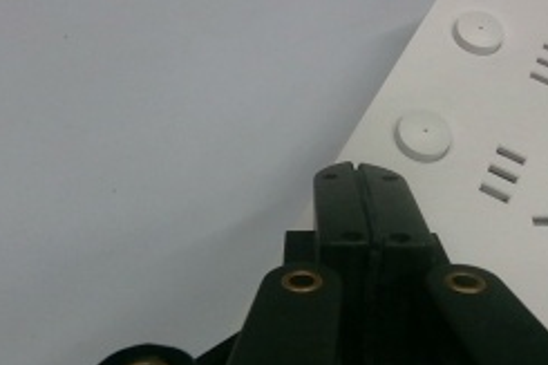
1. Quick check: the round button located at (477, 30) wider than 40 millimetres?
no
